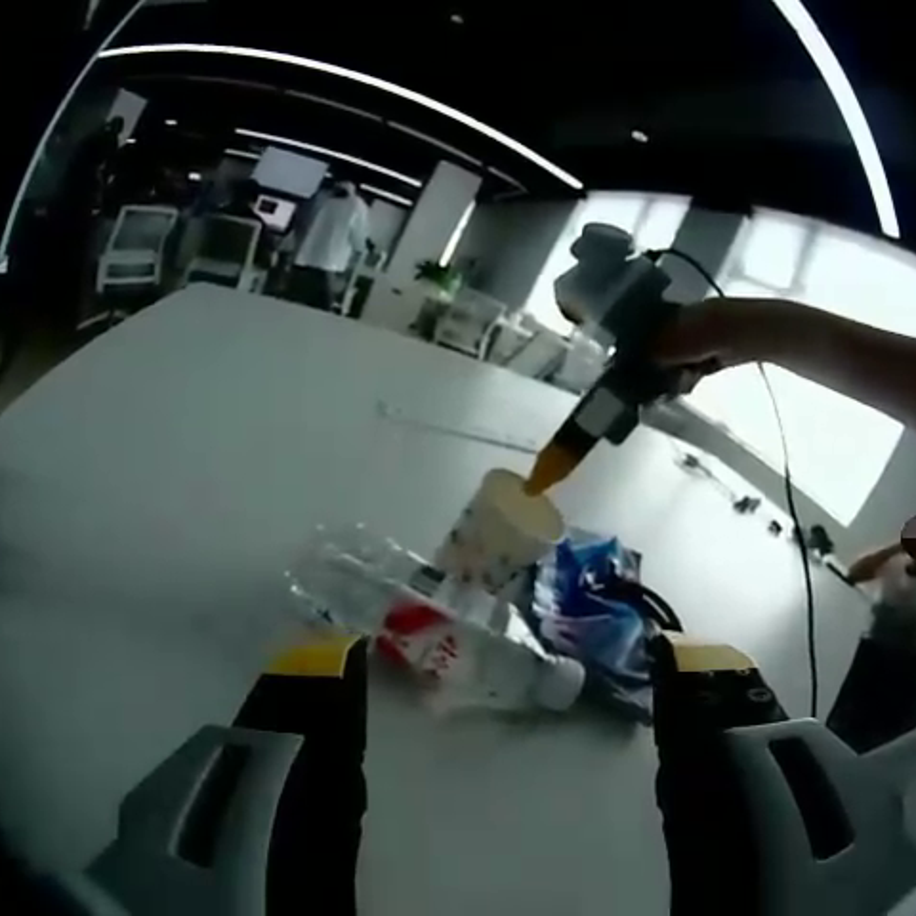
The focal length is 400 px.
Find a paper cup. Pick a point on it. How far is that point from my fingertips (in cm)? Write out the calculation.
Where the fingertips would meet: pixel (490, 625), depth ≈ 12.4 cm
Paper cup: pixel (508, 529), depth ≈ 23.7 cm
Forward = object depth − fingertip depth = 23.7 − 12.4 = 11.3 cm
Right of the fingertips ≈ 0.9 cm
Down from the fingertips ≈ -1.5 cm
Distance = √(forward² + right² + down²) = √(11.3² + 0.9² + (-1.5)²) = 11.4 cm
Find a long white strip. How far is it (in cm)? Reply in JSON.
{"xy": [470, 123], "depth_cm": 295.2}
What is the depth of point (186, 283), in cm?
176.5
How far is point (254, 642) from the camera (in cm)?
17.1
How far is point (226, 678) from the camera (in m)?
0.14
